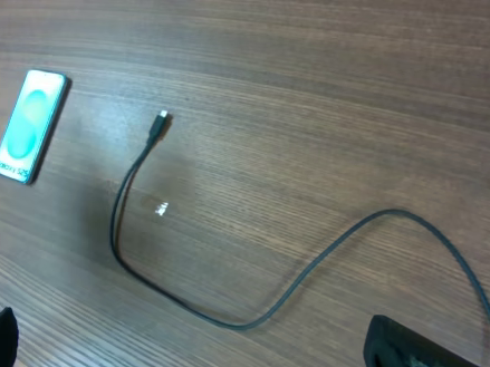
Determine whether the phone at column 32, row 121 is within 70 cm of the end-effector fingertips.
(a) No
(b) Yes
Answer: (b)
